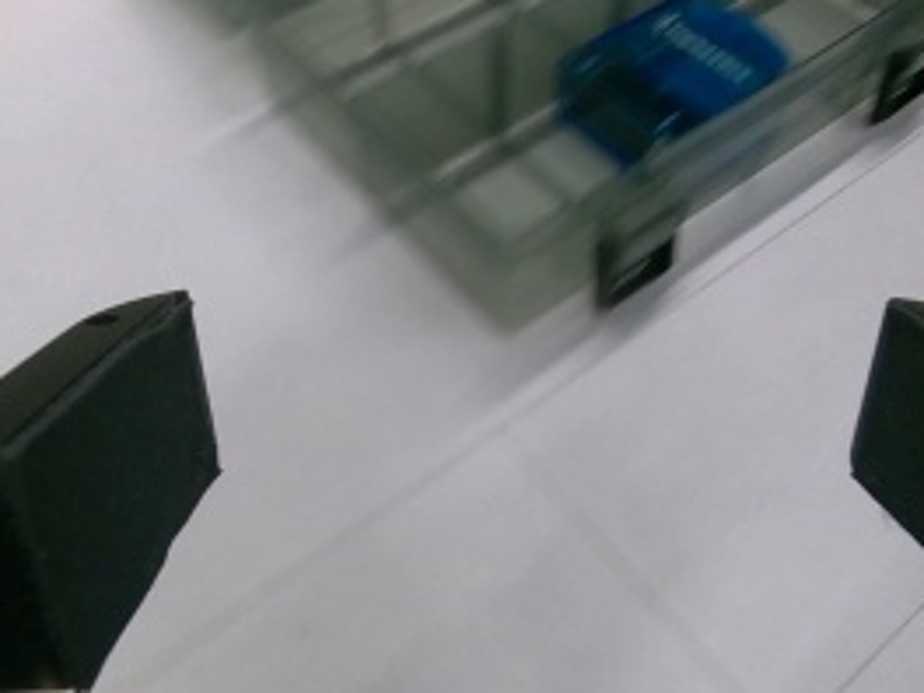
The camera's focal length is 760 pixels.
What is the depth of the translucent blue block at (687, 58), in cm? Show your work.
Actual size ~ 6.2 cm
Edge pixels: (572, 123), (753, 22)
Size in the image = sqrt((753 - 572)**2 + (123 - 22)**2) = 207 px
Distance = focal length * actual size / size in the image = 760 * 6.2 / 207 = 22.8 cm
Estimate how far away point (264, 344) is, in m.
0.20
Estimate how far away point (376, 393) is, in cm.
19.6
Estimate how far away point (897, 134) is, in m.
0.24
